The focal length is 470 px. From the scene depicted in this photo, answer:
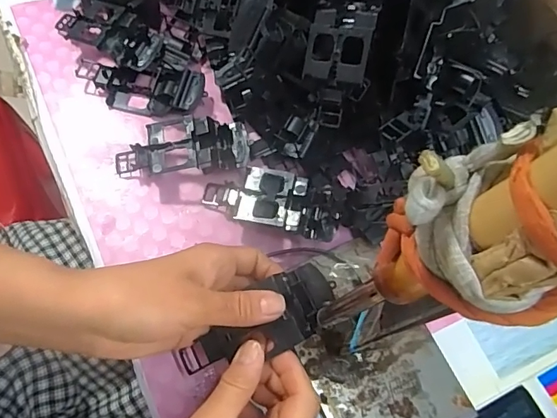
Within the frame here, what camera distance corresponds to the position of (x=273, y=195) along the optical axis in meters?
0.362

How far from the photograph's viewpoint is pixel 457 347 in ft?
1.208

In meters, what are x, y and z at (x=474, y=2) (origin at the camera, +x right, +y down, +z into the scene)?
(0.129, -0.137, 0.322)

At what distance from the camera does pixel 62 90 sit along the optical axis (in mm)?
408

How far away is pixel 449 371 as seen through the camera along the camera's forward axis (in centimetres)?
34.8

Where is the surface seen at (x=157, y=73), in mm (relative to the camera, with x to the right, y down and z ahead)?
(-107, -120, 407)

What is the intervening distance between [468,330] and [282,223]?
0.552 ft

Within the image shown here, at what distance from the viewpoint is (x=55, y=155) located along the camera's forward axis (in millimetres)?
376

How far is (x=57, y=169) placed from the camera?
372 millimetres

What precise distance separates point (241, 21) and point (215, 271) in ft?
0.630

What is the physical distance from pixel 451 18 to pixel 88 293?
0.968 ft

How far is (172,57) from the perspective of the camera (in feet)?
1.337

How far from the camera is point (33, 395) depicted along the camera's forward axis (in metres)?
0.374

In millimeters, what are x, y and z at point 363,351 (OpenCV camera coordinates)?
(61, 104, 346)

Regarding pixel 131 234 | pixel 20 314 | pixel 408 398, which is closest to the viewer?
pixel 20 314

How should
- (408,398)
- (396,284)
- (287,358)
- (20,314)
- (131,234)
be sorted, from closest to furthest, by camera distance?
(396,284), (20,314), (287,358), (408,398), (131,234)

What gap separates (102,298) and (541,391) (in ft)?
1.056

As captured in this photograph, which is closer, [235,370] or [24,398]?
[235,370]

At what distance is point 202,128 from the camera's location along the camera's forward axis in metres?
0.375

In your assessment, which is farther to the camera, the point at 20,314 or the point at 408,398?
the point at 408,398

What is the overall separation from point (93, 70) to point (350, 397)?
1.125ft

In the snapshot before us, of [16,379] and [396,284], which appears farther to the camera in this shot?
[16,379]

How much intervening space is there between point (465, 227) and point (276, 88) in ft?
0.845
